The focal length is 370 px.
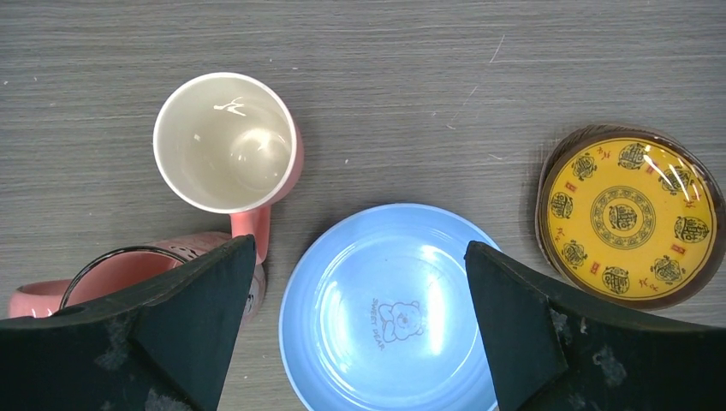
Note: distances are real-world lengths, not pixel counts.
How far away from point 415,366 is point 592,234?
0.191 m

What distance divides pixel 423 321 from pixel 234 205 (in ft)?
0.620

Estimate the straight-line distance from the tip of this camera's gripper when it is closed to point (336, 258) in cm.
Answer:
15.9

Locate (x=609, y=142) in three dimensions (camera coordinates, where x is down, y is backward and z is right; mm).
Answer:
(-55, -318, 211)

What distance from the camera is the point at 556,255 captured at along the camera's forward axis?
307mm

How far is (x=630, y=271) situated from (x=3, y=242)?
526 millimetres

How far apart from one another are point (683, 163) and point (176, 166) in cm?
39.3

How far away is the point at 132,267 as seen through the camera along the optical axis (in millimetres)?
201

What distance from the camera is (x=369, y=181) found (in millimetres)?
320

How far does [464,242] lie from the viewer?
306 mm

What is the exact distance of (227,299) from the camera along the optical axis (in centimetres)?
12.1

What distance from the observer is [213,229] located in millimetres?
313

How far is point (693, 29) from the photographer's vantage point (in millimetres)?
334

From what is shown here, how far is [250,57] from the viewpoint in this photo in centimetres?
31.4

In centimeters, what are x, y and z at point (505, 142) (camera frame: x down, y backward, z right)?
(-5.6, -32.6, 12.4)

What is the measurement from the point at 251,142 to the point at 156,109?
0.085 meters

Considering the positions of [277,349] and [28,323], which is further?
[277,349]

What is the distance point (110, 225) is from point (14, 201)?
0.080 m

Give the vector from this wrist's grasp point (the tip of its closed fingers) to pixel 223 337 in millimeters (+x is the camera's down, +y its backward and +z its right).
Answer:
(25, 31, -43)

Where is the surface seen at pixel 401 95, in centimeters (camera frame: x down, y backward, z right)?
(-9.6, -32.1, 3.1)

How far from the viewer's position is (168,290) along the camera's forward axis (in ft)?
0.292

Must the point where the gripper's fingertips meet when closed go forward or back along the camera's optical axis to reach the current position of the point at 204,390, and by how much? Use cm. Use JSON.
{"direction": "back", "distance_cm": 4.4}

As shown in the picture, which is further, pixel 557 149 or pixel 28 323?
pixel 557 149

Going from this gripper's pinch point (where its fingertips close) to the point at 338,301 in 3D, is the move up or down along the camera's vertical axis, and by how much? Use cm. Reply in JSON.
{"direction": "down", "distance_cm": 6.3}

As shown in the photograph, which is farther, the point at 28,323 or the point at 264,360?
the point at 264,360
